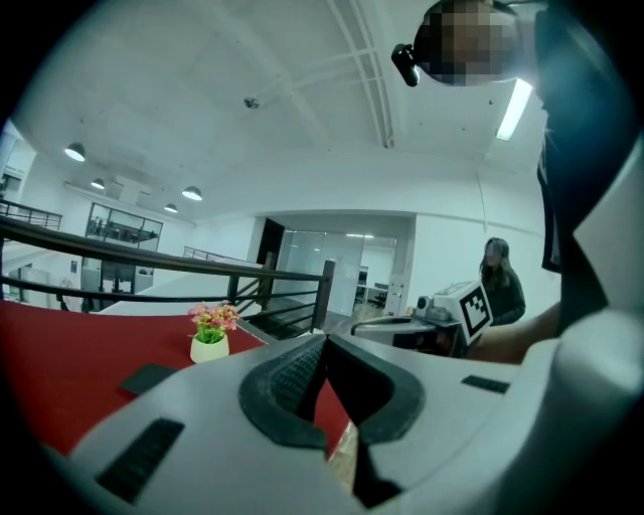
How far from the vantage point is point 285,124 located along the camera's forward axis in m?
2.295

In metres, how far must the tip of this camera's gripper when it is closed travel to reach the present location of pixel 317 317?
2.399

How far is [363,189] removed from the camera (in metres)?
2.375

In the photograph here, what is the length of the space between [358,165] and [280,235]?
3342 millimetres

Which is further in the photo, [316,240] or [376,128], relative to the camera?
[316,240]

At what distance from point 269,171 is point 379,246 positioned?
3710 millimetres

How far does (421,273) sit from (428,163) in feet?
5.973

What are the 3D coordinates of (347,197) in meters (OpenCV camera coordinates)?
(0.406, -1.036, 2.476)

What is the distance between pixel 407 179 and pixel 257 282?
11.010 ft

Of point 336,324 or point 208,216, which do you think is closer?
point 336,324

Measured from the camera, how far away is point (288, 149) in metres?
3.025

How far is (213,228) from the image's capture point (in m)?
4.530

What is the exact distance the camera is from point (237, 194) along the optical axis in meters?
3.769

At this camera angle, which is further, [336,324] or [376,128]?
[336,324]

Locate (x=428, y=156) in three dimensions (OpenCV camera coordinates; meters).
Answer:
(1.765, -1.729, 1.988)

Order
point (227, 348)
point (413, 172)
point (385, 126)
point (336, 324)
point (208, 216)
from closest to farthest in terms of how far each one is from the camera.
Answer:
1. point (227, 348)
2. point (385, 126)
3. point (413, 172)
4. point (336, 324)
5. point (208, 216)

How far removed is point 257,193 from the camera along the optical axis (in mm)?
3434

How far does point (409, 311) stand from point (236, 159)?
200.98 inches

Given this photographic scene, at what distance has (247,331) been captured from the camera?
0.645m

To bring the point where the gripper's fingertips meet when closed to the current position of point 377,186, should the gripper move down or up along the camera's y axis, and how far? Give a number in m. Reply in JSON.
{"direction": "up", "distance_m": 1.232}

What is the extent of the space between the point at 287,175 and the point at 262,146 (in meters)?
1.001

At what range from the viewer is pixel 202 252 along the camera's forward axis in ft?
14.730

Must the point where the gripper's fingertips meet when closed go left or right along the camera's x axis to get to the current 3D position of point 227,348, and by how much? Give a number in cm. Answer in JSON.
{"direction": "left", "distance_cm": 33.1}

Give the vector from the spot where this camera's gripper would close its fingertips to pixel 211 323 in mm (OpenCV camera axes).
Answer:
(-326, 133, 245)

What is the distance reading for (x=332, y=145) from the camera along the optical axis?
274.6 centimetres

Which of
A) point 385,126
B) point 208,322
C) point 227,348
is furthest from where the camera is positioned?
point 385,126

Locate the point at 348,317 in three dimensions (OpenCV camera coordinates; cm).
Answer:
(68.9, 165.5, 403.9)
